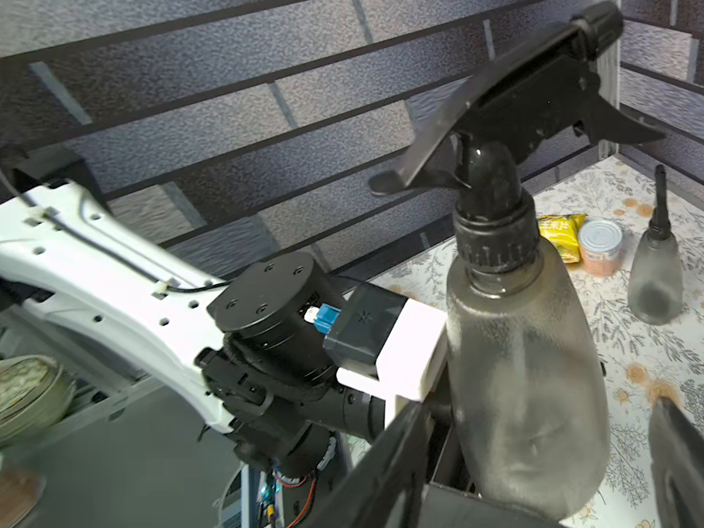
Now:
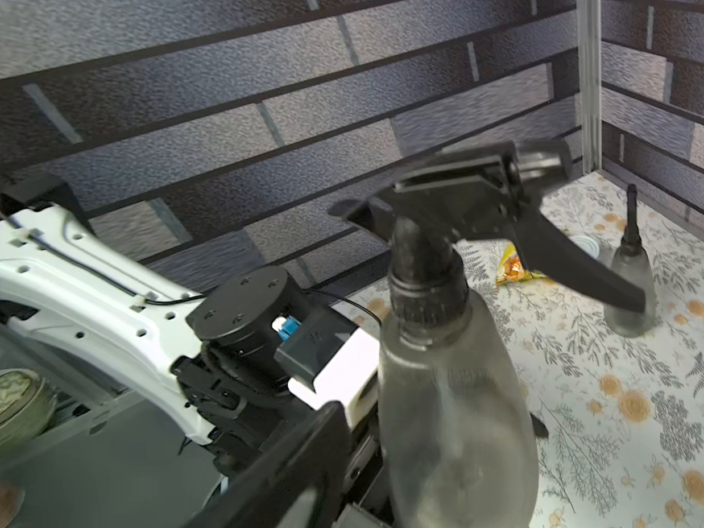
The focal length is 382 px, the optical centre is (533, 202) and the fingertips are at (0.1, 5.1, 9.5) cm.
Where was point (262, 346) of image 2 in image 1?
[291, 337]
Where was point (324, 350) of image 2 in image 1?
[378, 328]
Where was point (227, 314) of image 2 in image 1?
[250, 304]
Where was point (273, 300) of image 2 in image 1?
[299, 288]
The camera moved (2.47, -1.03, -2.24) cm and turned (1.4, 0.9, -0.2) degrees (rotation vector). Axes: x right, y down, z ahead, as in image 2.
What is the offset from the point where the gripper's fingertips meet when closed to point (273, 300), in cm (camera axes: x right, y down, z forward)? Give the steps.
Match in image 1: (299, 288)
Lens distortion: small, but non-square pixels can throw off triangulation
Estimated depth ≈ 24.2 cm
Right of the camera ≈ -16.6 cm
Down from the camera ≈ 5.8 cm
Offset = (right, down, depth) − fingertips = (-16.6, 5.8, 24.2) − (0.1, 5.1, 9.5) = (-16.7, 0.7, 14.7) cm
Would the fingertips close on that exact spot? no
